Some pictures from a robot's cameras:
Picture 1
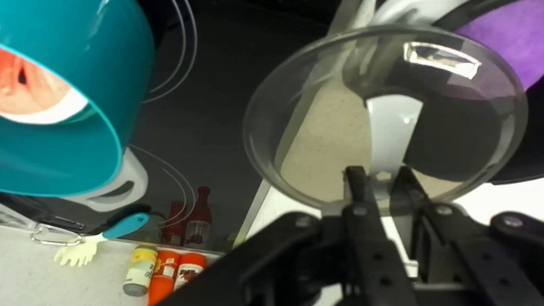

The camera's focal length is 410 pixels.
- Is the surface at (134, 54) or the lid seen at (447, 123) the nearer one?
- Going with the lid seen at (447, 123).
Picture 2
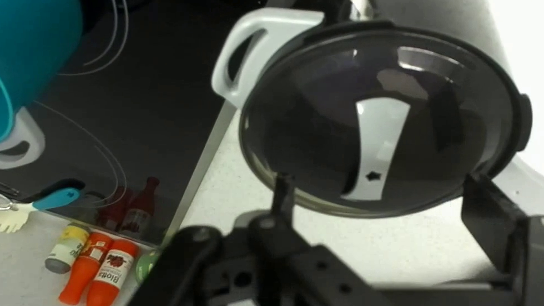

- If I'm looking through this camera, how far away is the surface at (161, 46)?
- Depth: 26.4 cm.
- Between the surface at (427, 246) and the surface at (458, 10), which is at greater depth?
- The farther one is the surface at (427, 246).
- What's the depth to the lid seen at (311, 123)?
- Approximately 15.2 cm.
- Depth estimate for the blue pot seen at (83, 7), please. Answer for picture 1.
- Depth: 17.9 cm.
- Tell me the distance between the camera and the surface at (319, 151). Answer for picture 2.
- Estimated at 16.1 cm.
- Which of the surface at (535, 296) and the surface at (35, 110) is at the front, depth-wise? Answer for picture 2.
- The surface at (535, 296).
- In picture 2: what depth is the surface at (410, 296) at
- 9.1 cm from the camera.
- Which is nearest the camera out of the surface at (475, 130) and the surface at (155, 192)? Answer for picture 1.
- The surface at (475, 130) is the nearer one.
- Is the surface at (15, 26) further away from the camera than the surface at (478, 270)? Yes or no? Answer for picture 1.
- yes
